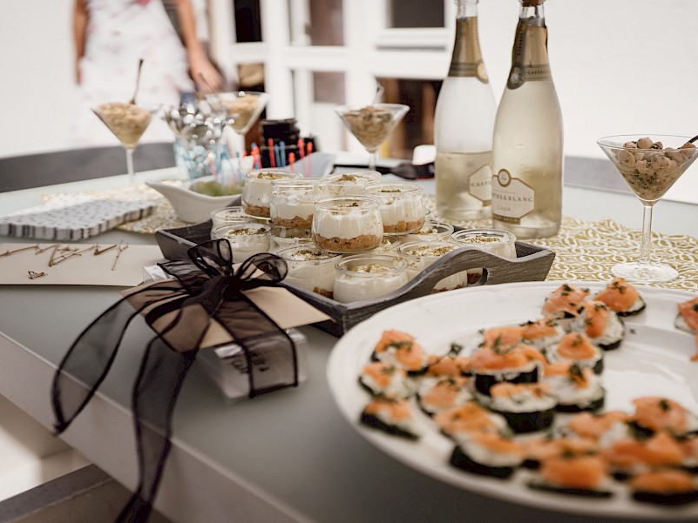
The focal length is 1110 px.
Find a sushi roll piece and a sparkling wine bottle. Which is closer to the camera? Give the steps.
Sushi roll piece: pixel (573, 477), depth ≈ 73.3 cm
Sparkling wine bottle: pixel (528, 128), depth ≈ 133.7 cm
Depths: 73.3 < 133.7
Answer: sushi roll piece
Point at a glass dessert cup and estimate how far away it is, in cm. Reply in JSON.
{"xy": [649, 188], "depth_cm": 114.4}
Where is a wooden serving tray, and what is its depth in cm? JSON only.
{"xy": [416, 287], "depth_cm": 102.0}
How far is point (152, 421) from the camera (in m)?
0.87
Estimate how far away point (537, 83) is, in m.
1.33
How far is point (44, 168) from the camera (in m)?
1.84
